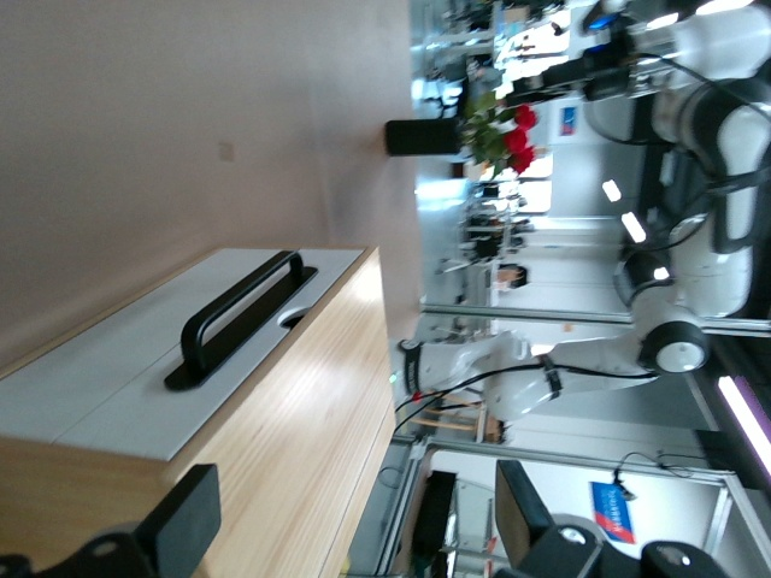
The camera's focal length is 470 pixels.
how far left or right do the fingers have to go to be in line with the handle near (201, 355)
Answer: 0.117 meters to the left.
How far should the end effector advance along its axis to be level with the handle near (201, 355)?
Answer: 0.153 meters.
